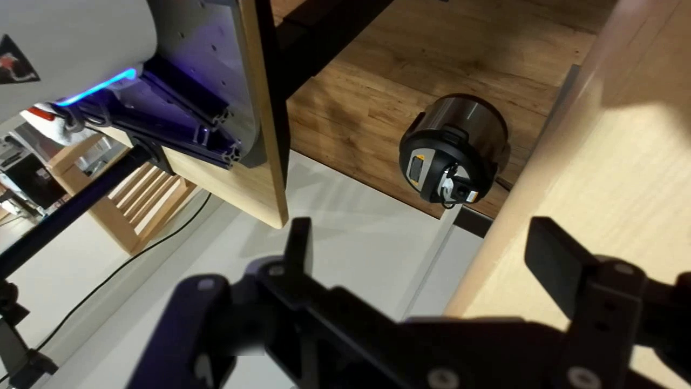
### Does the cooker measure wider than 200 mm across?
Yes.

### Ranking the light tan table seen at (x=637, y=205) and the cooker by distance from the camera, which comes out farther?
The cooker.

